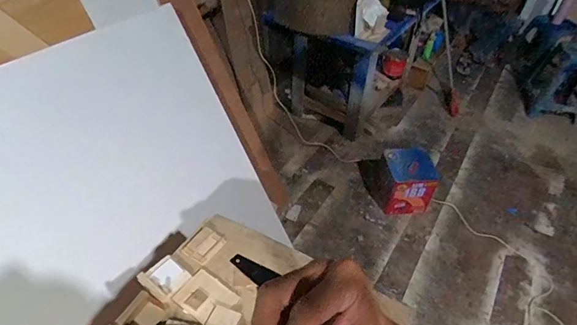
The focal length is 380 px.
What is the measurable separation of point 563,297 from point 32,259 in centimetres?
201.9

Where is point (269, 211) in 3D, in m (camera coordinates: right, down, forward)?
(-0.082, 0.210, 1.597)

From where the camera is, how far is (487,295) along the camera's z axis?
1618 mm

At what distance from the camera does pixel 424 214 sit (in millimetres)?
1999

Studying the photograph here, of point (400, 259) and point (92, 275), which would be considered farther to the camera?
point (400, 259)

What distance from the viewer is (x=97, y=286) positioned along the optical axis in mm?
1143

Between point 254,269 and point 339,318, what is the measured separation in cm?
63.0

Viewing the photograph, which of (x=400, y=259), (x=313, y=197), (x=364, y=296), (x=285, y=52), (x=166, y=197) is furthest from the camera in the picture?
(x=285, y=52)

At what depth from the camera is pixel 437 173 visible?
2166 millimetres

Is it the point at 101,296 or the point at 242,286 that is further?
the point at 101,296

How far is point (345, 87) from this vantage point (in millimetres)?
2364

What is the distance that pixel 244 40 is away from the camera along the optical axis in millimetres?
2357

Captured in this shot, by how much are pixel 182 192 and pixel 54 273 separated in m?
0.463

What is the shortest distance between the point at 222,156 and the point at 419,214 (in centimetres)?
112.1

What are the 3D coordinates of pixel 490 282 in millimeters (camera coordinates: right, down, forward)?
(895, 532, 1659)

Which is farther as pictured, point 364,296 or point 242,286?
point 242,286

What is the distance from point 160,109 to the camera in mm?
1346

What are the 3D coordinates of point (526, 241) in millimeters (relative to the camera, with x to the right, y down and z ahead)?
(1201, 397, 1894)

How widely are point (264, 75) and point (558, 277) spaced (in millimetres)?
1968

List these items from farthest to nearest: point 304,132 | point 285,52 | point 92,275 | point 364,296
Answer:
point 304,132
point 285,52
point 92,275
point 364,296

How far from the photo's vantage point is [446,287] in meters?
1.641

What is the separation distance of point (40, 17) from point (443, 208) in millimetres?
1930

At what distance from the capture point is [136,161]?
1285 millimetres
